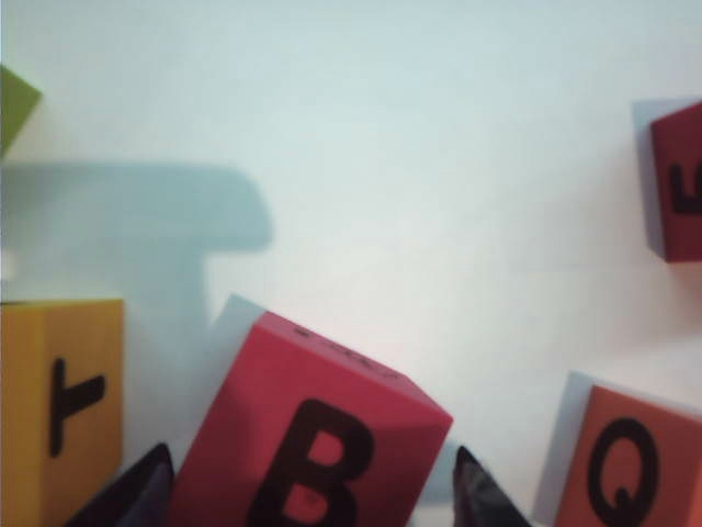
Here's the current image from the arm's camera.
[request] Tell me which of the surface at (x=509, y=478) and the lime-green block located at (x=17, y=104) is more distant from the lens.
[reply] The surface at (x=509, y=478)
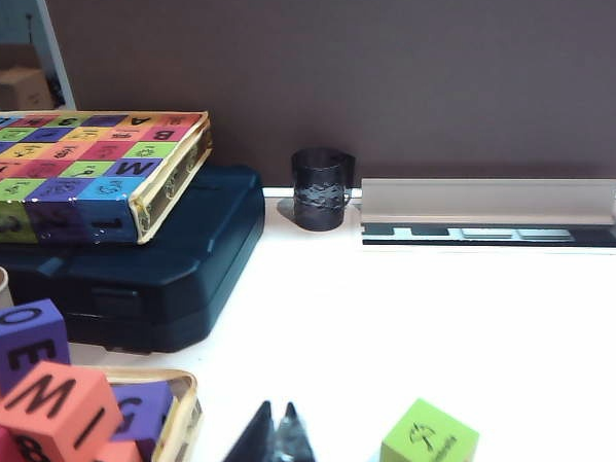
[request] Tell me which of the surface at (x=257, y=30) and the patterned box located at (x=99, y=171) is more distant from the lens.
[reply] The surface at (x=257, y=30)
